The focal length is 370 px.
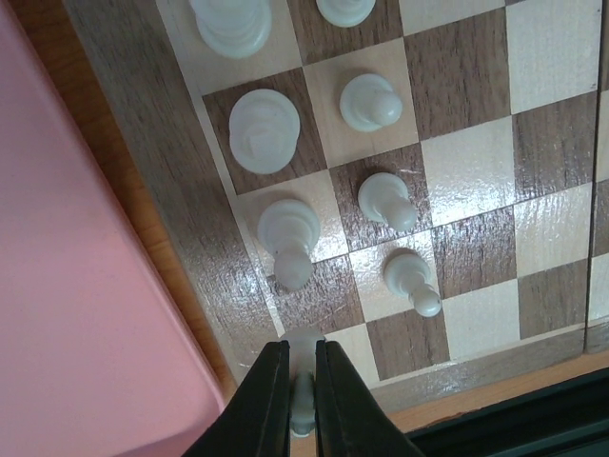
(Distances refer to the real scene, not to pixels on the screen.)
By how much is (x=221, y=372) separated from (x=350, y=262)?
0.283 ft

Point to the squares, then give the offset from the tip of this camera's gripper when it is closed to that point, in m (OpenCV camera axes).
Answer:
(344, 188), offset (0.013, -0.048, 0.024)

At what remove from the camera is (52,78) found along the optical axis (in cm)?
12.0

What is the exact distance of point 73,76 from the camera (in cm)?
12.0

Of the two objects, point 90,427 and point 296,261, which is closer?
point 296,261

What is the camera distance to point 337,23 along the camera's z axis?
99 millimetres

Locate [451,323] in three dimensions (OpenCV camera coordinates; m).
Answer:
(0.059, 0.036, 0.144)

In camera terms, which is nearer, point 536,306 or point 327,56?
point 327,56

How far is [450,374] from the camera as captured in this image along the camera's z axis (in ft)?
0.506

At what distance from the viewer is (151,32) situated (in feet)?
0.320

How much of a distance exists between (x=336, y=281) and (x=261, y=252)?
2.9 cm

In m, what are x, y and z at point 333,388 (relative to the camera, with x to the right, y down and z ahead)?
(0.006, 0.028, 0.067)

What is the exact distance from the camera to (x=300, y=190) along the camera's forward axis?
11.8cm

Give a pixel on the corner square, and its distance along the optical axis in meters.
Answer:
(376, 335), 0.143 meters

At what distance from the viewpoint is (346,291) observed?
5.28 inches

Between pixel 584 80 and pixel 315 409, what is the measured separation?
0.125m

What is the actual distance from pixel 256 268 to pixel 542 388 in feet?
0.687

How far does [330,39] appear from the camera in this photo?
4.04 inches

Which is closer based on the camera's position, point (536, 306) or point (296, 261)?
point (296, 261)
